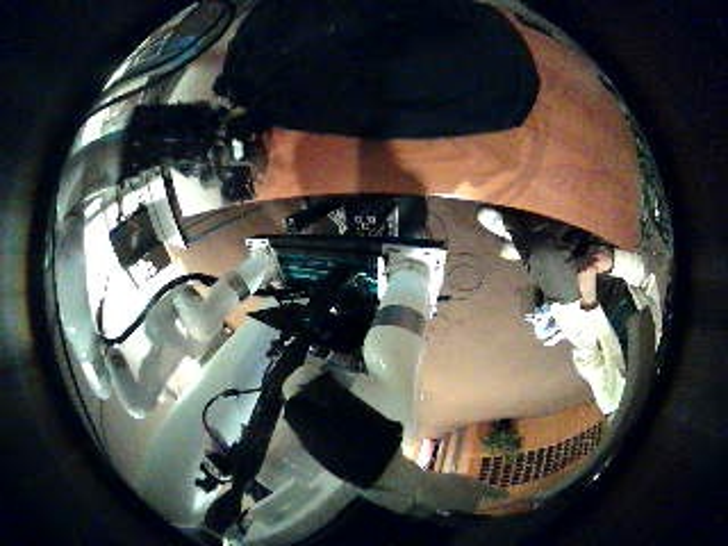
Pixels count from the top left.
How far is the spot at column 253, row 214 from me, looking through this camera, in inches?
57.4 inches
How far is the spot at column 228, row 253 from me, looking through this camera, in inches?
82.2 inches
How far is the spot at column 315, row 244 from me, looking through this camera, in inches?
17.0 inches
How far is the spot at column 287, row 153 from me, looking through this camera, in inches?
10.4 inches
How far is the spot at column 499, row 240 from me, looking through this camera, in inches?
33.0 inches
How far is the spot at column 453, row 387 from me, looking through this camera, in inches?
72.9 inches
